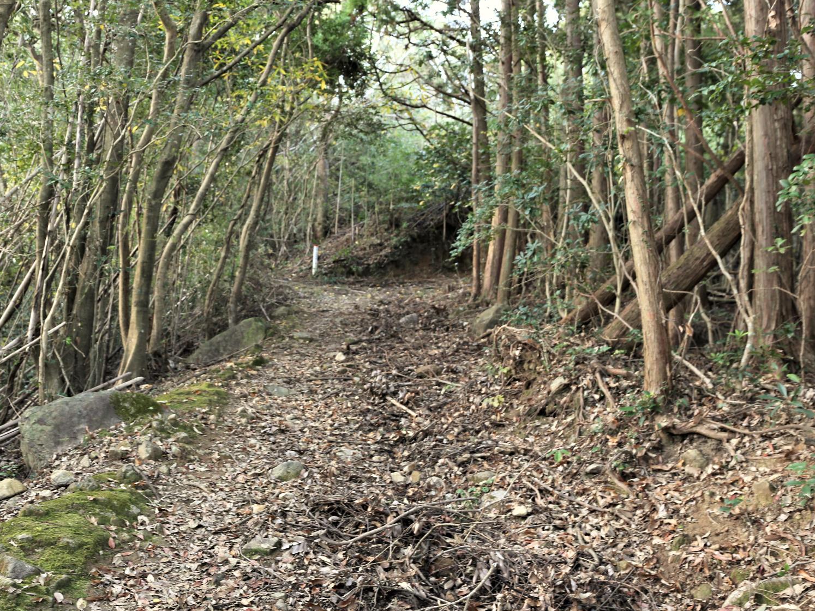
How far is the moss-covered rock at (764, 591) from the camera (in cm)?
367.6
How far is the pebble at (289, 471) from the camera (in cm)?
560.5
